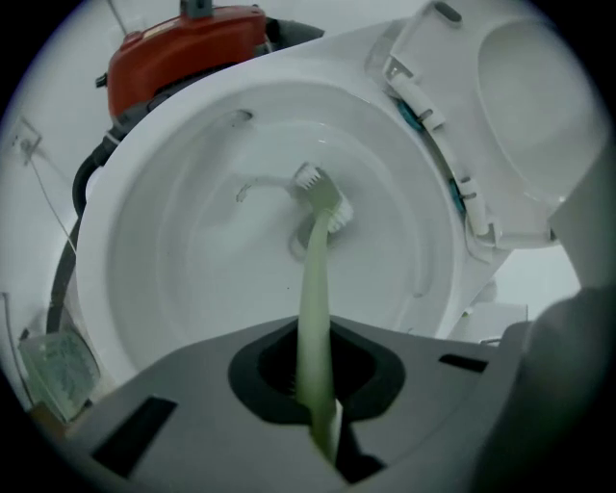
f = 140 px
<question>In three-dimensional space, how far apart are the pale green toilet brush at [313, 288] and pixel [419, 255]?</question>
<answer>20.3 cm</answer>
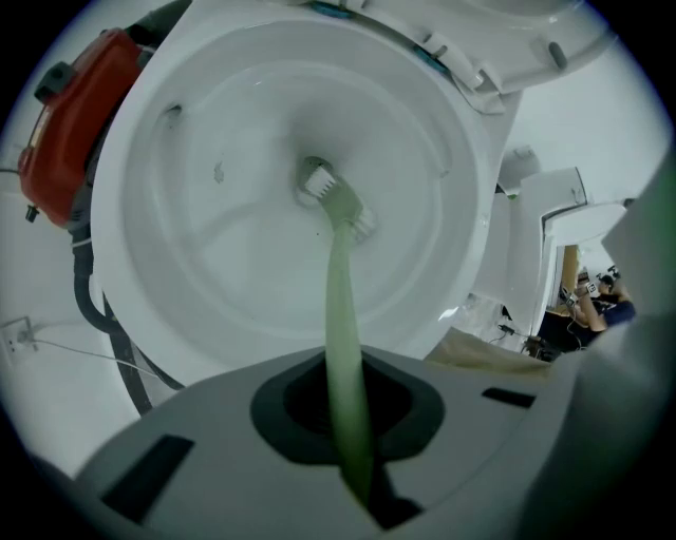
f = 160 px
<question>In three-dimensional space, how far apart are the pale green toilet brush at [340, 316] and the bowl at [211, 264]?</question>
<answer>14.3 cm</answer>
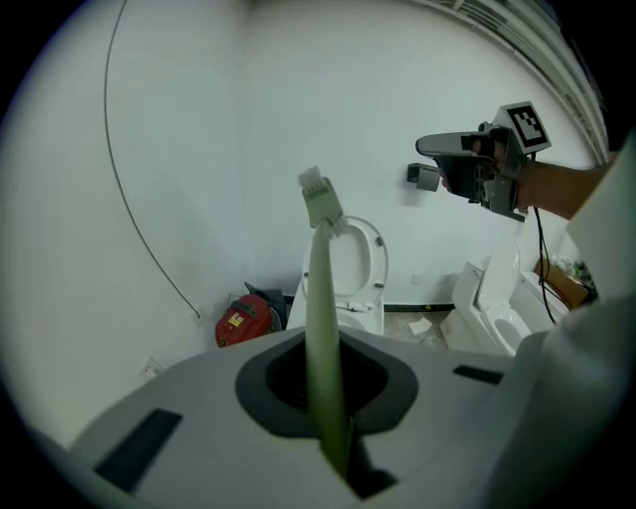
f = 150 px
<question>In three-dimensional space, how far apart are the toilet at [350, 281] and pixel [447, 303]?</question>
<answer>116.2 cm</answer>
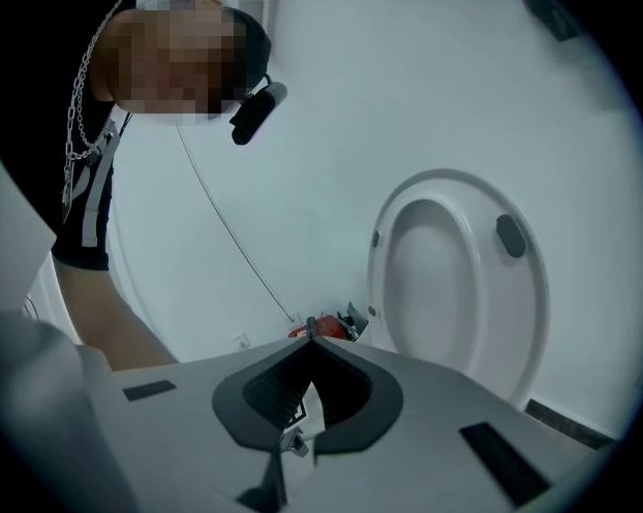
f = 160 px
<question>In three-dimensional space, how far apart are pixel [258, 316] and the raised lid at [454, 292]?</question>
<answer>84.9 cm</answer>
